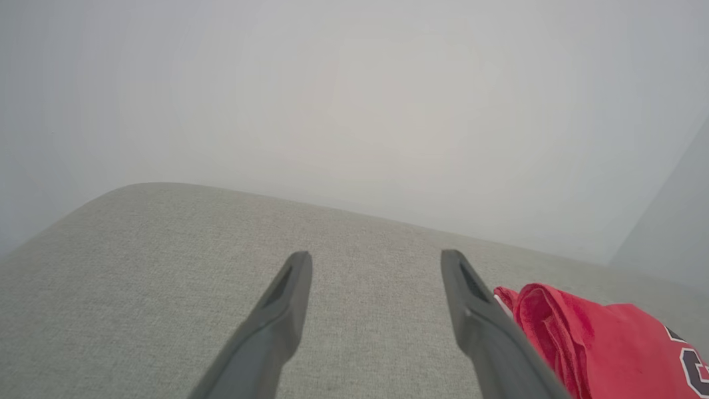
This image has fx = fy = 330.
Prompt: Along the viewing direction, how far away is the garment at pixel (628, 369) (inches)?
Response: About 9.0 inches from the camera.

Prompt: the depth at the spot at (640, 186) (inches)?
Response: The spot at (640, 186) sits about 26.4 inches away.

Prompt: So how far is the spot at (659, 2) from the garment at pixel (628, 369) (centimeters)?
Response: Somewhere around 65.1 centimeters.

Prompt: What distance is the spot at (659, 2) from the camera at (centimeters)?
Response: Its depth is about 52.9 centimeters.

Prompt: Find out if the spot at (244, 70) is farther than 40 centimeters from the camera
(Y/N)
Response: Y.

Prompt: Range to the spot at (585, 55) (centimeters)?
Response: 56.9 centimeters, roughly.

